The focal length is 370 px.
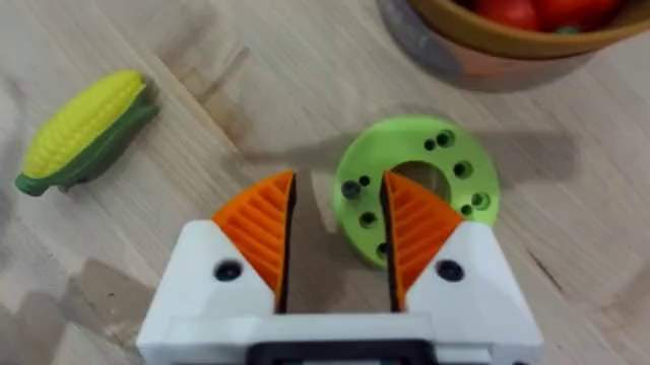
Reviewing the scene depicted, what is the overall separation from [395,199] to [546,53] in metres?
0.08

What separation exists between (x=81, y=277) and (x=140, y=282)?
0.131 ft

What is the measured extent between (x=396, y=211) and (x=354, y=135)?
6.6 cm

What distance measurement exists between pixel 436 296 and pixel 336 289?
108 millimetres

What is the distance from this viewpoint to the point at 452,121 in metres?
0.22

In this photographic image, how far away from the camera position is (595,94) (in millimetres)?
209

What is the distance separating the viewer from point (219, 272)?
0.14 metres

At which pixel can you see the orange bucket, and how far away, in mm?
(488, 41), 130 mm

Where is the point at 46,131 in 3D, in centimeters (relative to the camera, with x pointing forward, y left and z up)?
(20.5, 15.6, 2.6)

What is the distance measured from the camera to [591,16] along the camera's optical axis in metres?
0.16

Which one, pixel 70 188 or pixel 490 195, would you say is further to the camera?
pixel 70 188

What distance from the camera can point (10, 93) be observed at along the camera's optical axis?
0.24 meters

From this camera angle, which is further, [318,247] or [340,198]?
[318,247]

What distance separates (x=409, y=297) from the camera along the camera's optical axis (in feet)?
0.40

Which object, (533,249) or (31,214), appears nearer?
(533,249)

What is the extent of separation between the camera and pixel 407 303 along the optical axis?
12.2 cm

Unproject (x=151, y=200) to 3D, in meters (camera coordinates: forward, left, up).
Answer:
(0.233, 0.111, -0.014)

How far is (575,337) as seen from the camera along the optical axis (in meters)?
0.21
